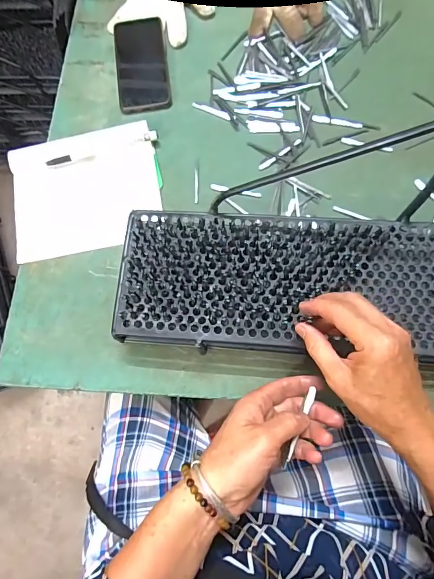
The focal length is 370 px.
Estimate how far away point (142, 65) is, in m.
0.558
